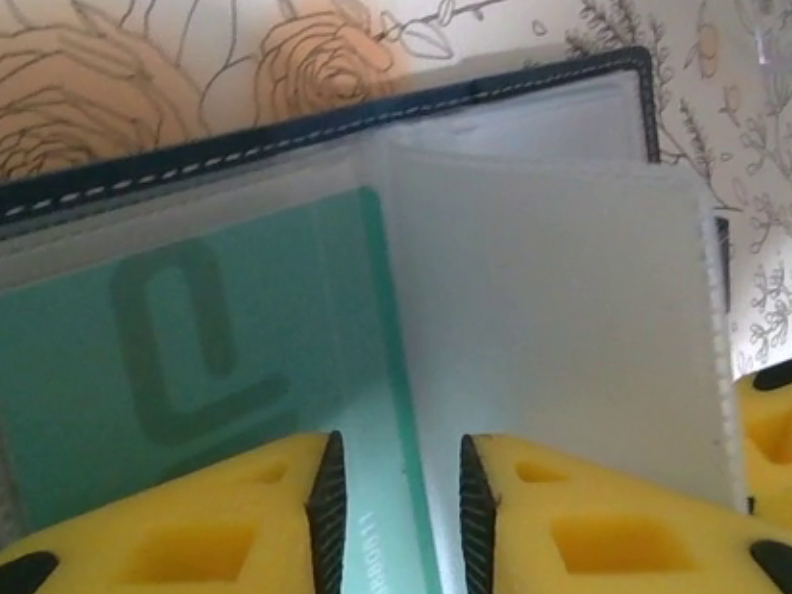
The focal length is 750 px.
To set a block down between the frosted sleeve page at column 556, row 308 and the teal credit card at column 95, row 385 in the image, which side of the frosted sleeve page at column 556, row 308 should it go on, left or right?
Left.
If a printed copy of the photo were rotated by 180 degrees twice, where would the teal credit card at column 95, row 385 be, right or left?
Left.
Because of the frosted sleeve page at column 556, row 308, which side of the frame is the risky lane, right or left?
Right.
